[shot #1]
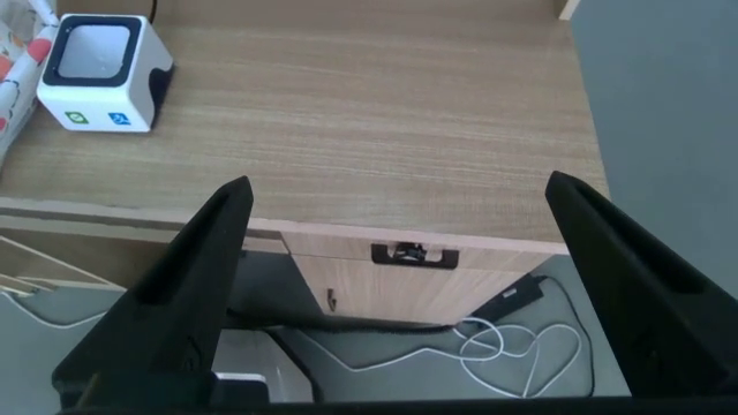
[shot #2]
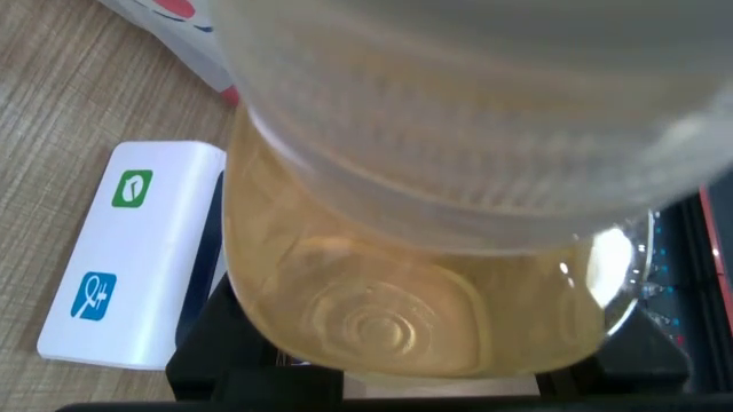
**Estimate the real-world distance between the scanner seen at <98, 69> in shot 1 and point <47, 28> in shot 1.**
approx. 7.4 cm

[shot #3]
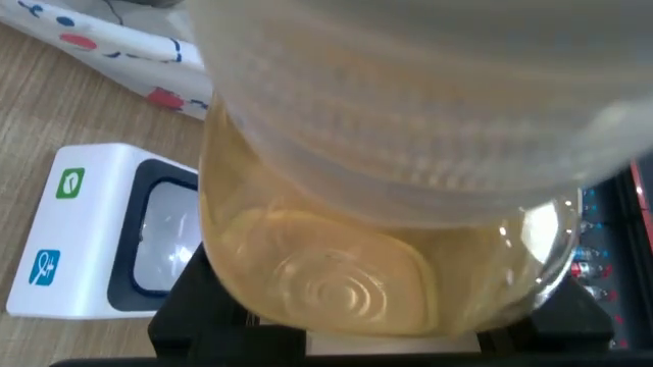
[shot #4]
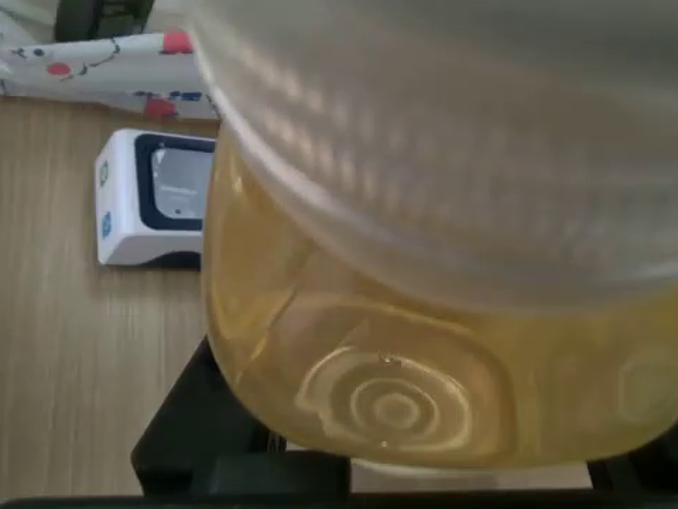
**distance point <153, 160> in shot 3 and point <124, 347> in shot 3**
approx. 13.1 cm

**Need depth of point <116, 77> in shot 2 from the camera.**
approx. 17.6 cm

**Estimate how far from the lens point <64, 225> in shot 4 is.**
approx. 36.4 cm

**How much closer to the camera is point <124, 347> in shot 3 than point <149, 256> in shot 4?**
12.8 cm

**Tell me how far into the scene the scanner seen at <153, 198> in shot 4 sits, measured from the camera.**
approx. 35.2 cm

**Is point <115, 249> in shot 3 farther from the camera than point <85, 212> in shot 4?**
no

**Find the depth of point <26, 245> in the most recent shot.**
approx. 34.3 cm

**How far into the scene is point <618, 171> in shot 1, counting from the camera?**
approx. 124.2 cm

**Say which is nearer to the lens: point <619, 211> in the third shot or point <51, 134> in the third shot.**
point <51, 134> in the third shot

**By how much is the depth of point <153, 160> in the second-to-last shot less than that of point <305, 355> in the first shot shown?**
82.7 cm

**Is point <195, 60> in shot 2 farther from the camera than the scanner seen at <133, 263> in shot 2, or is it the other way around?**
point <195, 60> in shot 2

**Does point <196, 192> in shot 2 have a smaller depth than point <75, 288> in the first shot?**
yes

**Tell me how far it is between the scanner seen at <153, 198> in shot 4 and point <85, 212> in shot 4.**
approx. 6.7 cm

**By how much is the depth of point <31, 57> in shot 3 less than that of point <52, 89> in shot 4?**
17.4 cm

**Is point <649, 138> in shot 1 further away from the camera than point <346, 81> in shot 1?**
yes

